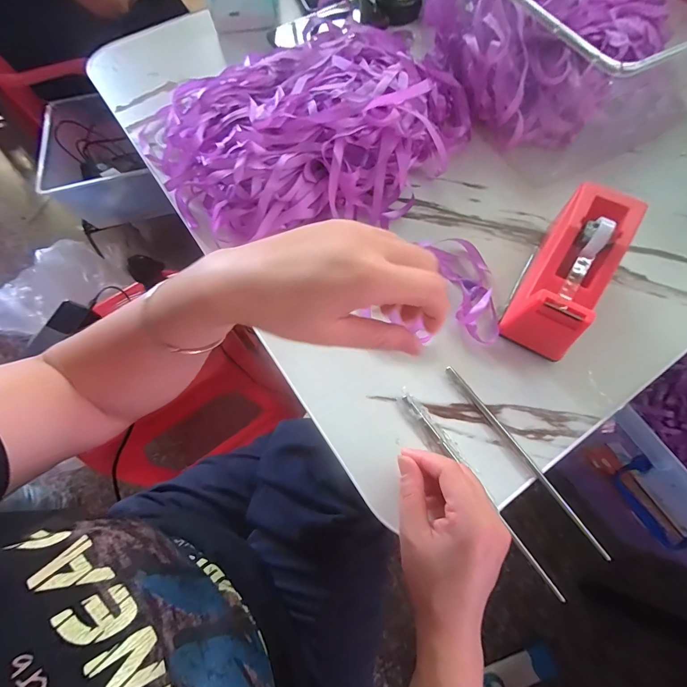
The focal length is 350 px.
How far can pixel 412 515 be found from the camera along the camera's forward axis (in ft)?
0.81

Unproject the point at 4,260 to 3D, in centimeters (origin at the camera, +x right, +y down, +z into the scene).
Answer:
(-114.2, -27.8, 119.4)

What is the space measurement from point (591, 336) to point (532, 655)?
82.7cm

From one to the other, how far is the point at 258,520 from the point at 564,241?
41.6cm

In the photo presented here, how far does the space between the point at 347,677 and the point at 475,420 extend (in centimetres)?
30.4

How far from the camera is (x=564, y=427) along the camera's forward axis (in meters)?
0.31

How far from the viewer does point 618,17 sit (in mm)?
372

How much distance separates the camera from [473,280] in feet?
1.17

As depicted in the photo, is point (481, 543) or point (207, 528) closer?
point (481, 543)

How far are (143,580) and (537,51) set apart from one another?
589 millimetres

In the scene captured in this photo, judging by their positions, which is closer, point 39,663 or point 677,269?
point 39,663

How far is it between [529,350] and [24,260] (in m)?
1.51

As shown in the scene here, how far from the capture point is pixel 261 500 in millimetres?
406

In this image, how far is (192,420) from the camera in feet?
3.30

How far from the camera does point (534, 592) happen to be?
834 mm

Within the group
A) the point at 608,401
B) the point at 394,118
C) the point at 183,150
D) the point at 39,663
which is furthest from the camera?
the point at 183,150

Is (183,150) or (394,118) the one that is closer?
(394,118)

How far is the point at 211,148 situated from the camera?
384 mm

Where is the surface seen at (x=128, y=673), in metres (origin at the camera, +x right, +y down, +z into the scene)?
(-0.103, 0.158, 0.169)

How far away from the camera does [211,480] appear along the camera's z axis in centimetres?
45.8

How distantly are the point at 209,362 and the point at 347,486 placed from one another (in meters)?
0.33

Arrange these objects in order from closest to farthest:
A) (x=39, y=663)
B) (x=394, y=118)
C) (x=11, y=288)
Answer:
(x=39, y=663) → (x=394, y=118) → (x=11, y=288)

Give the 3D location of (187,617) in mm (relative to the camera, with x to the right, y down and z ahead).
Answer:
(-92, 162, 209)
